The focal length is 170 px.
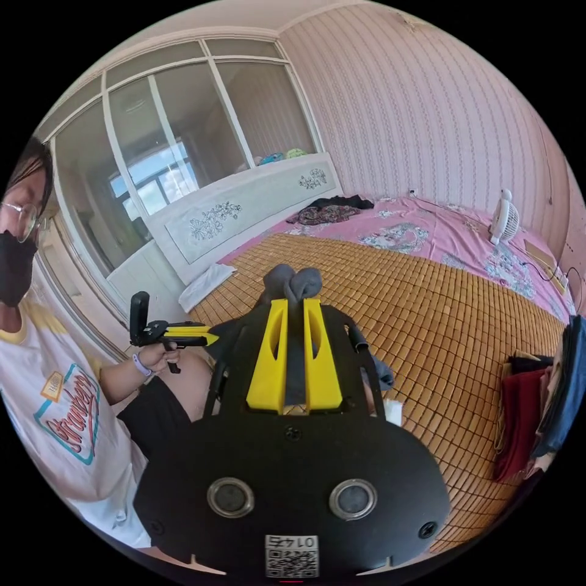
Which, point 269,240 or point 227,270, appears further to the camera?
point 269,240

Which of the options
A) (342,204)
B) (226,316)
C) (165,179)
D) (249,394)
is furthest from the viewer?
(342,204)

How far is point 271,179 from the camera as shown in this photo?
5.423 ft

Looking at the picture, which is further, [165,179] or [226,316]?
[165,179]

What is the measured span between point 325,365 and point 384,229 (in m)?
1.411

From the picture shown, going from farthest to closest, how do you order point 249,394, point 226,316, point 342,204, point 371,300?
1. point 342,204
2. point 226,316
3. point 371,300
4. point 249,394

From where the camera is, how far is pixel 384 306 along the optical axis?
0.649m

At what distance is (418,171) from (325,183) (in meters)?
1.278

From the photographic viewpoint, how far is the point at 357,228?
1.273m

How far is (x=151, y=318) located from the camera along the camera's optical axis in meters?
1.464

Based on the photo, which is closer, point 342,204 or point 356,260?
point 356,260

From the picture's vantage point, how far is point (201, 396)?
0.553 metres

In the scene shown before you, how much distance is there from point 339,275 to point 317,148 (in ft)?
7.911

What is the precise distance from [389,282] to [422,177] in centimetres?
187.8

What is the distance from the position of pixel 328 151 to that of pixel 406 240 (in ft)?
6.931

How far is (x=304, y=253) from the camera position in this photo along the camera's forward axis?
3.865 ft

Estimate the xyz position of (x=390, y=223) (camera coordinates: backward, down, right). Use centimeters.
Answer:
(-120.0, -61.7, 80.3)

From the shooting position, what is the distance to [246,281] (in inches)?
44.06

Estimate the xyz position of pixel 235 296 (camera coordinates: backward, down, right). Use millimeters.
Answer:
(-1016, -10, -356)

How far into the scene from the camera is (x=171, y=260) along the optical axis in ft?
4.301

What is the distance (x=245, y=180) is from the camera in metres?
1.499

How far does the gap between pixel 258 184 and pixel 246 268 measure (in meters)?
1.048

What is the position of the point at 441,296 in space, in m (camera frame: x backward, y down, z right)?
(-0.569, -0.007, 0.633)
